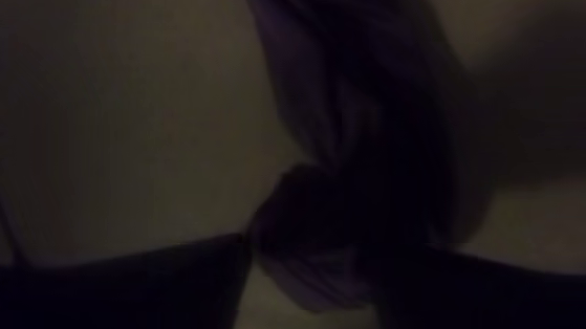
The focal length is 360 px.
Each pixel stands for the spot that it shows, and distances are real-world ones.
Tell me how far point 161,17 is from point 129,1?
2.6 centimetres

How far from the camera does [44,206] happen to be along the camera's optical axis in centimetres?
19.4

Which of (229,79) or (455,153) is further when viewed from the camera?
(229,79)

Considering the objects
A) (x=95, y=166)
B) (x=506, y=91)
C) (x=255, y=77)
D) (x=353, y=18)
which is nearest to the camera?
(x=353, y=18)

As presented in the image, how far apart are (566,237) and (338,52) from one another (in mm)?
123

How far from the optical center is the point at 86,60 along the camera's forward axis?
6.70 inches

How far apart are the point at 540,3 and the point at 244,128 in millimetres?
136

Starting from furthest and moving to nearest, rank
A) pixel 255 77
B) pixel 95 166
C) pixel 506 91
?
pixel 95 166 → pixel 255 77 → pixel 506 91

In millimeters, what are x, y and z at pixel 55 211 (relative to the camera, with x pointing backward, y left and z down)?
(-191, 151, 31)

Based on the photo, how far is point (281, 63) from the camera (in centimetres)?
10.3

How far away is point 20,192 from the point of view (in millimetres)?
202

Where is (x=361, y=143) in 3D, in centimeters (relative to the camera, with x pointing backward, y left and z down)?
(-10.1, -1.9, -0.6)

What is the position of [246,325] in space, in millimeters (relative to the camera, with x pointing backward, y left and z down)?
(-161, 23, 78)

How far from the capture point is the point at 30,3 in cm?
18.3

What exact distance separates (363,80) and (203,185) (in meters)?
0.091

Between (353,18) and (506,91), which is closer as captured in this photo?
(353,18)

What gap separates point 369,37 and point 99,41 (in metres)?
0.148

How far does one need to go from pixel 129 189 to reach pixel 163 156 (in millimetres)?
29

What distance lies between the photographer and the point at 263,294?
0.514ft

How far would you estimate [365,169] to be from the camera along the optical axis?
10.1 cm

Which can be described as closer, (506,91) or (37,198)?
(506,91)

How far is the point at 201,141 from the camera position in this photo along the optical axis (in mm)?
155

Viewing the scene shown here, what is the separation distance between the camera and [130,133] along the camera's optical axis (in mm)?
166
